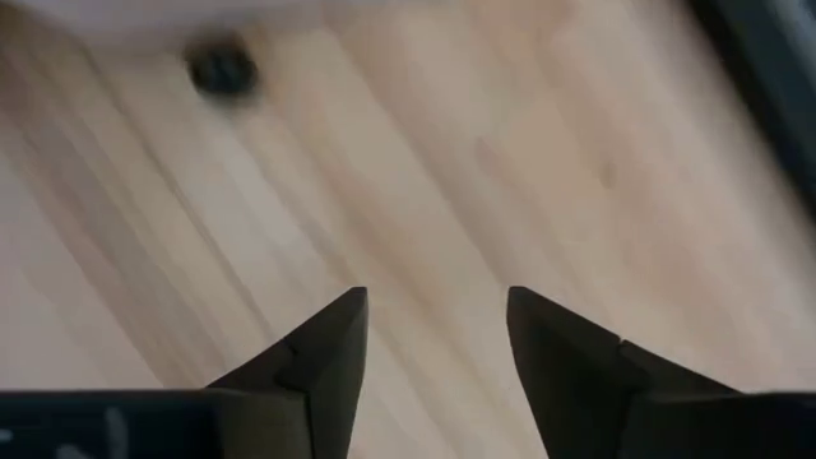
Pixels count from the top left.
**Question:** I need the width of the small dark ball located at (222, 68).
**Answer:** About 2.6 centimeters across.

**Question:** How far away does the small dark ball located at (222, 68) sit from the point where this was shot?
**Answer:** About 15.8 centimeters.

